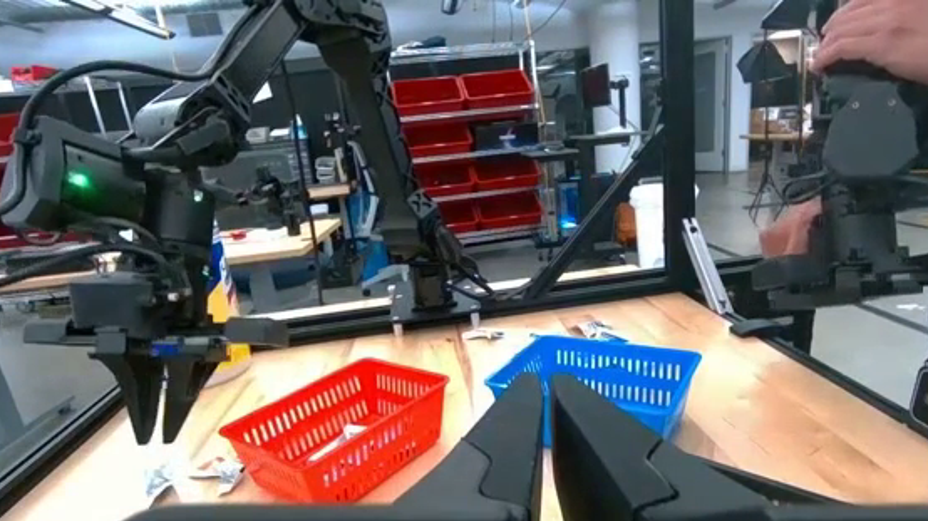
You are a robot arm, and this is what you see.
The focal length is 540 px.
Question: How far away does the red basket at pixel (381, 394) sit from the point where this was shot?
Answer: approximately 51.0 cm

Question: I'm curious how wide the red basket at pixel (381, 394) is.
Answer: approximately 15.7 cm

